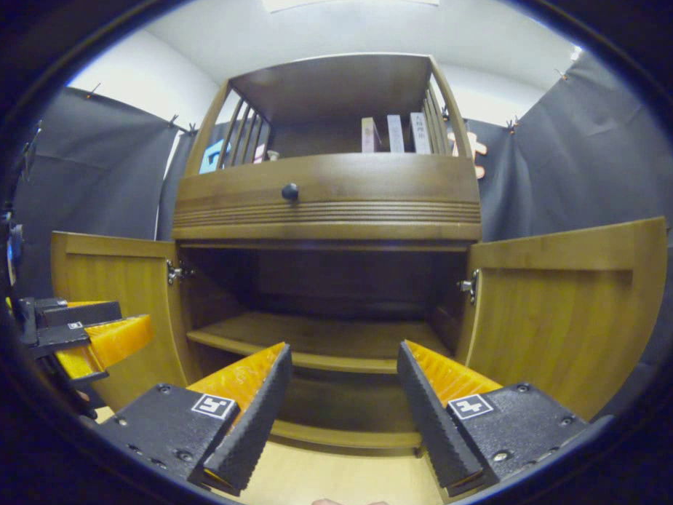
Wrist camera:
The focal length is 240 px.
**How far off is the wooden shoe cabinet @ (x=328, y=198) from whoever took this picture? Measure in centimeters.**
33.1

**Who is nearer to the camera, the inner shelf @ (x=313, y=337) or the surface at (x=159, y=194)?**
inner shelf @ (x=313, y=337)

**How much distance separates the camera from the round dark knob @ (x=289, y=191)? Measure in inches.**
12.8

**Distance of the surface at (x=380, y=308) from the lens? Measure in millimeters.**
623

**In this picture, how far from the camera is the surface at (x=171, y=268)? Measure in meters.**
0.365

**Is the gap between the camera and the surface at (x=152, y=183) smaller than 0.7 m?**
No

